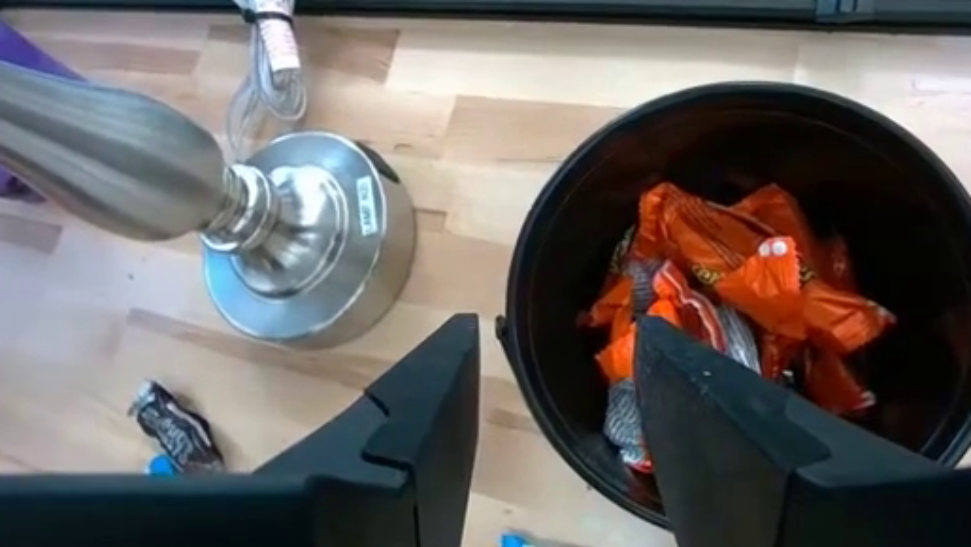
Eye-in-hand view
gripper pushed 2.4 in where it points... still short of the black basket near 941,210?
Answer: Yes.
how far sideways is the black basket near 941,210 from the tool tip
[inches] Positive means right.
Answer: 4.7
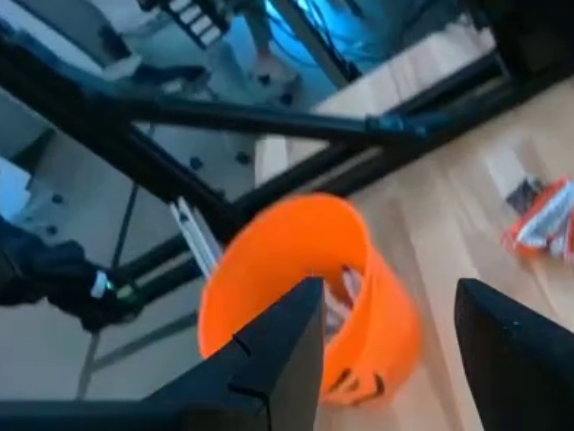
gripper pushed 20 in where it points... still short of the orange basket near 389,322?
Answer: No.
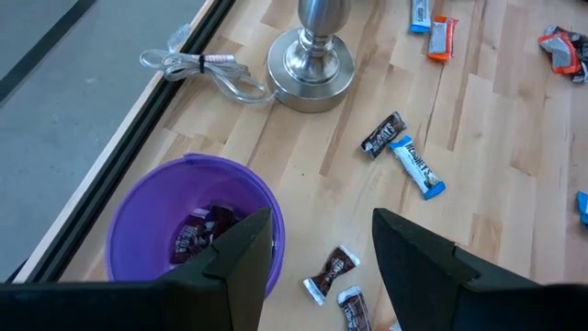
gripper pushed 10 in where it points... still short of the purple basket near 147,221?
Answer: No.
